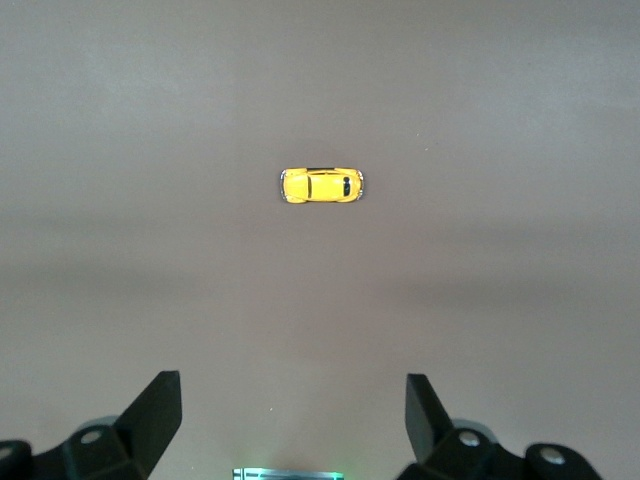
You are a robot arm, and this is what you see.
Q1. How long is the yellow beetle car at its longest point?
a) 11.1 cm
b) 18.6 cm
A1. a

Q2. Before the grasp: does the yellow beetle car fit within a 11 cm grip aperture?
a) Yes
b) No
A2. a

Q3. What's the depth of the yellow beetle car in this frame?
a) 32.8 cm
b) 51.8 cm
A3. b

